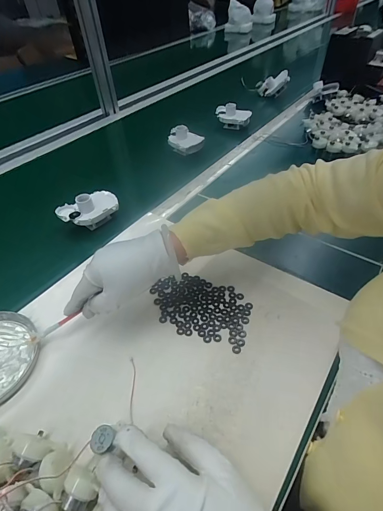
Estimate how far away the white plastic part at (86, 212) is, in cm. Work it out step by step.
Opposite edges: (63, 222), (113, 193)
Physical size ≈ 10.5 cm
Size in pixels = √((113 − 63)² + (222 − 193)²) = 58 px
Focal length ≈ 300 px
Depth = focal length × physical size ÷ size in pixels = 300 × 10.5 ÷ 58 = 54.3 cm
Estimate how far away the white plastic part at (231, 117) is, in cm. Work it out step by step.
Opposite edges: (215, 114), (252, 114)
Physical size ≈ 10.3 cm
Size in pixels = 252 − 215 = 37 px
Depth = focal length × physical size ÷ size in pixels = 300 × 10.3 ÷ 37 = 83.5 cm
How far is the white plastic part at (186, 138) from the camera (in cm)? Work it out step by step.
Opposite edges: (170, 130), (200, 148)
Physical size ≈ 8.7 cm
Size in pixels = √((200 − 170)² + (148 − 130)²) = 35 px
Depth = focal length × physical size ÷ size in pixels = 300 × 8.7 ÷ 35 = 74.6 cm
